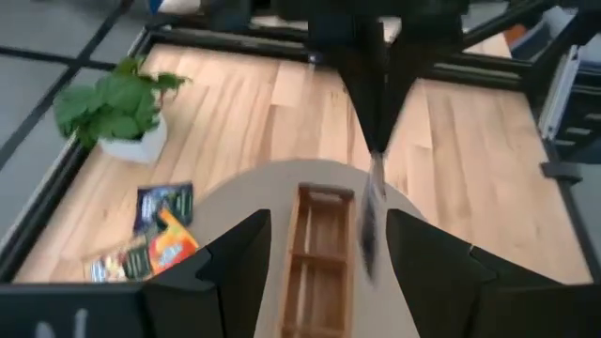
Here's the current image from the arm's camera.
<question>Q: fingertip offset to the small potted plant near <107, 112> in gripper frame?
A) left 0.24 metres; up 0.00 metres; forward 0.25 metres
B) right 0.24 metres; up 0.00 metres; forward 0.25 metres</question>
<answer>A</answer>
<question>Guess how far the dark blue tea packet near <172, 196> is from the lens.
A) 0.21 metres
B) 0.42 metres
C) 1.68 metres
D) 0.84 metres</question>
<answer>B</answer>
<question>Estimate how far the dark blue tea packet near <172, 196> sits to the left or right of the gripper tips.
A) left 0.19 metres
B) right 0.19 metres</question>
<answer>A</answer>
